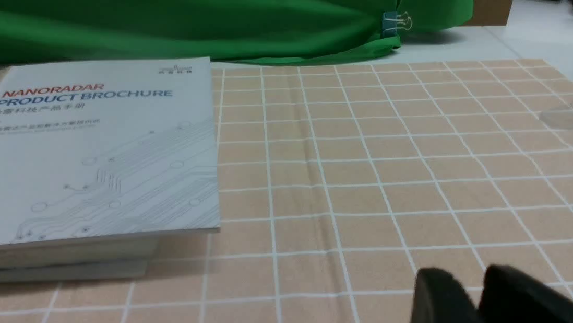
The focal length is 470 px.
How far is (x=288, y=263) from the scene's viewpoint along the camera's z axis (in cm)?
31.0

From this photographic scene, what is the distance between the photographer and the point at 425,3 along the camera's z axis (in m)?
0.575

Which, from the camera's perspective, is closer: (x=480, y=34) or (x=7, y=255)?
(x=7, y=255)

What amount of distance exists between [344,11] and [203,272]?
1.257ft

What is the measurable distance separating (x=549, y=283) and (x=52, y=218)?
313mm

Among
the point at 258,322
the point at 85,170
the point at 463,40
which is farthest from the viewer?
the point at 463,40

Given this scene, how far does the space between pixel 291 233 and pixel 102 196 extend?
13.1cm

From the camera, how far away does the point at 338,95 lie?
1.665ft

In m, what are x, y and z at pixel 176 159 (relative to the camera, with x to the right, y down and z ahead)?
(-0.081, -0.002, 0.353)

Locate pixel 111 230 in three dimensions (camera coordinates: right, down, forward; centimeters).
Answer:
(-10.7, 4.2, 29.0)

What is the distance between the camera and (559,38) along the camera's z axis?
607mm

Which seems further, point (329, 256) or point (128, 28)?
point (128, 28)

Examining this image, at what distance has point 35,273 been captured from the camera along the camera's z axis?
0.306 meters

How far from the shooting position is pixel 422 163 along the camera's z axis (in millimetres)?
400

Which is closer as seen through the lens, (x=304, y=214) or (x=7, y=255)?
(x=7, y=255)

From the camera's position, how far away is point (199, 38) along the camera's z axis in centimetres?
58.9

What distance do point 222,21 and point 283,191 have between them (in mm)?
288

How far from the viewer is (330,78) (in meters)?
0.543

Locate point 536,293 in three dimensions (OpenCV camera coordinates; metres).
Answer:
(0.049, 0.026, 0.091)

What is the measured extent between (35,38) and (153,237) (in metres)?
0.398

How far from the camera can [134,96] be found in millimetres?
438

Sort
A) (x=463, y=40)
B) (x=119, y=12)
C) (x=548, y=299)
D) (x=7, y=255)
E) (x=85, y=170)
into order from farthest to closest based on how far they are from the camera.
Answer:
(x=463, y=40) > (x=119, y=12) > (x=85, y=170) > (x=7, y=255) > (x=548, y=299)

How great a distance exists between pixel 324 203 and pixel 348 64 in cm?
26.2
